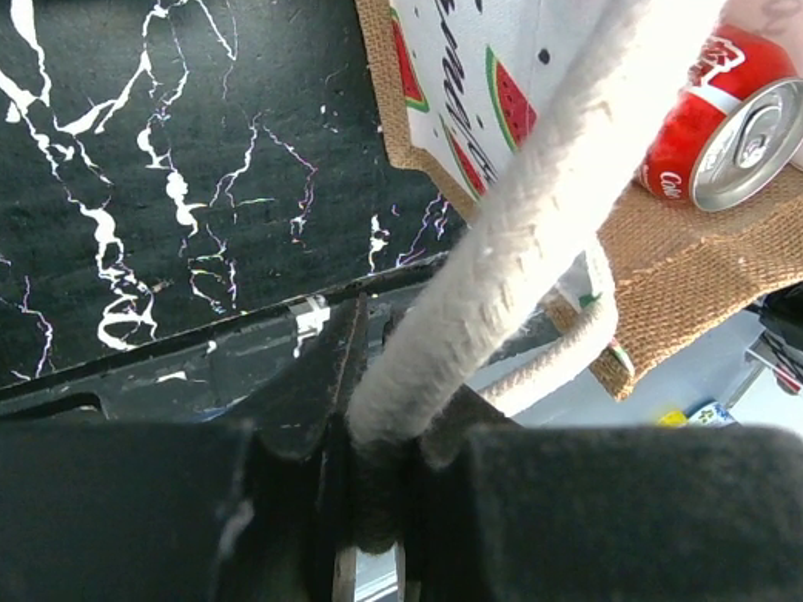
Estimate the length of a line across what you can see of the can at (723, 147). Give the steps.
True span ≈ 6.0 cm
Edges: (695, 203), (777, 45)
Span in pixels = √((777 - 695)² + (203 - 45)²) = 178 px
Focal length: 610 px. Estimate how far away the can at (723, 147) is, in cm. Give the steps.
Depth = focal length · true span / span in pixels = 610 · 6.0 / 178 = 20.6 cm
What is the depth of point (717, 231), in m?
0.217
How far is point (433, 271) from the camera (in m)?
0.374
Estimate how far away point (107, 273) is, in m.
0.267
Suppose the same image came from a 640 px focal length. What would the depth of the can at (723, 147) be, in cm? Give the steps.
Depth = focal length · true span / span in pixels = 640 · 6.0 / 178 = 21.6 cm
